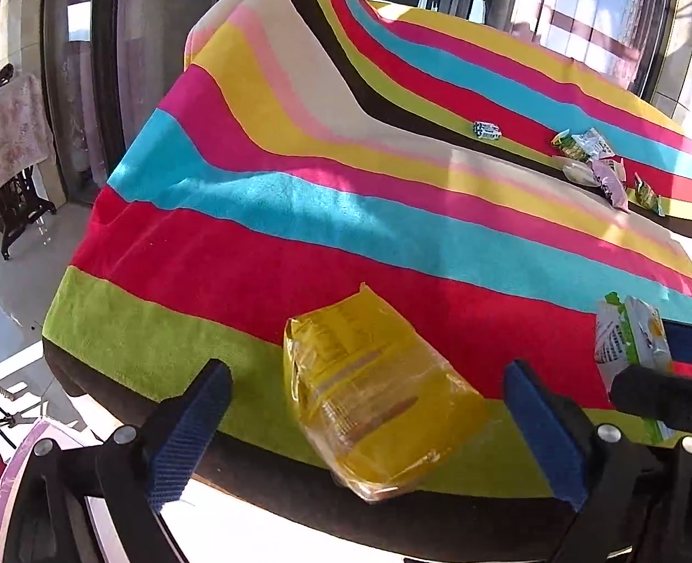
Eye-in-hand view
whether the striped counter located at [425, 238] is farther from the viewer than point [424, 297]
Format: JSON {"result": true}
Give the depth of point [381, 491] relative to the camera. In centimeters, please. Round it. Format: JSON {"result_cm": 7}
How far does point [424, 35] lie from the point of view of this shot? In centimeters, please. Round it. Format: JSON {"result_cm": 42}
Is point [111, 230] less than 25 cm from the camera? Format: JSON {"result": true}
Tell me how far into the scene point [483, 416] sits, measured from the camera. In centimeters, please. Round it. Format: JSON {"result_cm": 9}
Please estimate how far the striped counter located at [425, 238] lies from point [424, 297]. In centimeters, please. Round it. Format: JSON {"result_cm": 5}
